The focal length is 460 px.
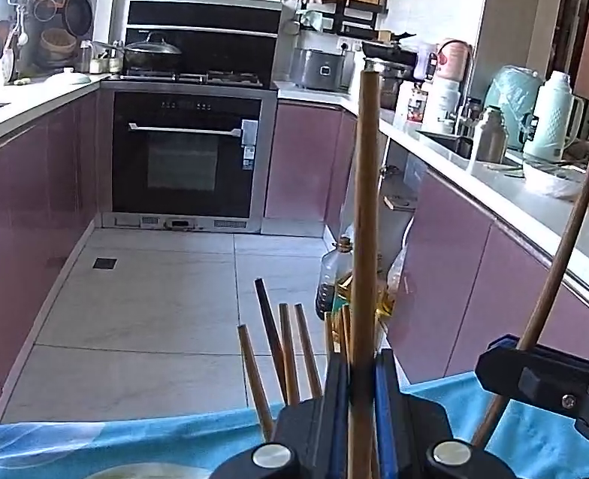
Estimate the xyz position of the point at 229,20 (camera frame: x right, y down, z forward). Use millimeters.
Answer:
(-405, -1254, 2451)

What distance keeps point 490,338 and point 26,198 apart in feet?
4.800

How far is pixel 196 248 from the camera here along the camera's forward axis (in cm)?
233.4

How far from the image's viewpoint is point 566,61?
299.8 centimetres

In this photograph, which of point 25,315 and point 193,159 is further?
point 193,159

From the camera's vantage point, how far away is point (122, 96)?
213.3cm

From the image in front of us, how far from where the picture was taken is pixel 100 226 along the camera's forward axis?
94.45 inches

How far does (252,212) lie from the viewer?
2.504m

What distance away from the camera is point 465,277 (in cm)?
108.6

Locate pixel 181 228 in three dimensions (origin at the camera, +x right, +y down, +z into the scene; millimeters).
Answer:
(-623, -63, 2494)

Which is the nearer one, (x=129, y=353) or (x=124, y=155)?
(x=129, y=353)

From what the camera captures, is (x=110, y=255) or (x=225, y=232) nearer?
(x=110, y=255)

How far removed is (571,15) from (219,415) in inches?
149.46

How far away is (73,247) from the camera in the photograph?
2.004 m

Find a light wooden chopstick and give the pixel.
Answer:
(366, 212)

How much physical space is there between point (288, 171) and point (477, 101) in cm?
108.5

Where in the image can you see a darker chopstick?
(543, 302)

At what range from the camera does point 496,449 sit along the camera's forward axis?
15.13 inches

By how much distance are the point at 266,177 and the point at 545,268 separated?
1798mm
